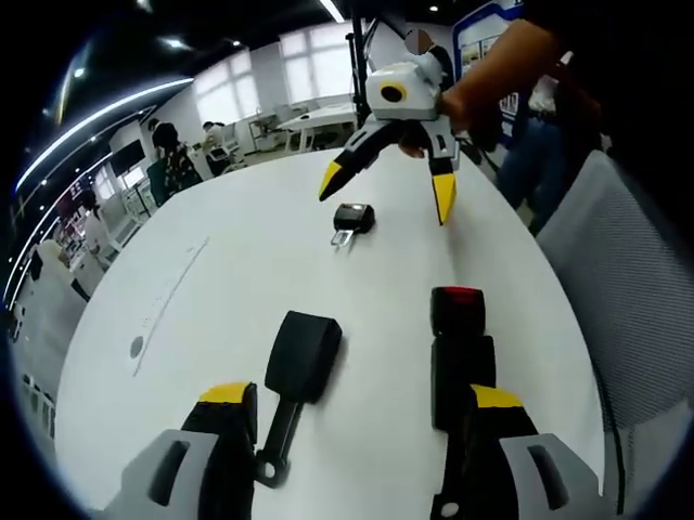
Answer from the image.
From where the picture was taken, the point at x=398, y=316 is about 219 mm away.
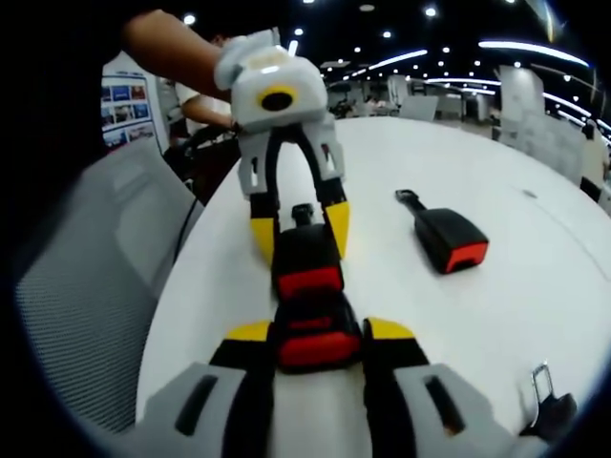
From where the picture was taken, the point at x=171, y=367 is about 101 mm away.
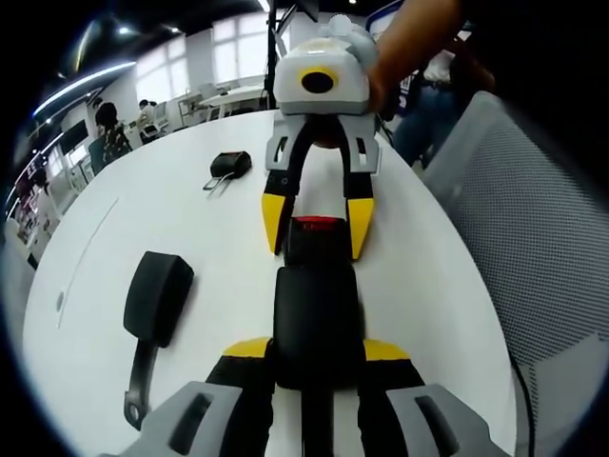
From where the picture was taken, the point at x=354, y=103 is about 132 mm away.
